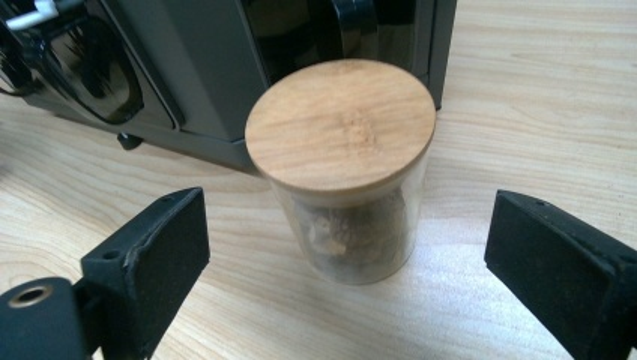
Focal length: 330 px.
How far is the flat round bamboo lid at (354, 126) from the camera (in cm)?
11.5
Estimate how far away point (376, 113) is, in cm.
11.3
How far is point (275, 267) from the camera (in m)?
0.18
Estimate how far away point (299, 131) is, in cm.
11.4
